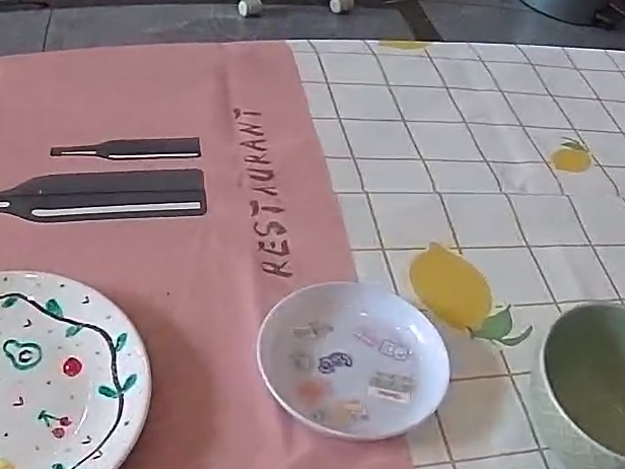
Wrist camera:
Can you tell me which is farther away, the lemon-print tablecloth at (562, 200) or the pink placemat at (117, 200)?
lemon-print tablecloth
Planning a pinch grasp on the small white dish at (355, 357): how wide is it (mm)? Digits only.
101
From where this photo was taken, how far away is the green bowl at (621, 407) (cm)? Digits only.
40
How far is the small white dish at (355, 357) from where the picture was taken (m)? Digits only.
0.40
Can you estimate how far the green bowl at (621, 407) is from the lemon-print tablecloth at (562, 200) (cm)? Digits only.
19
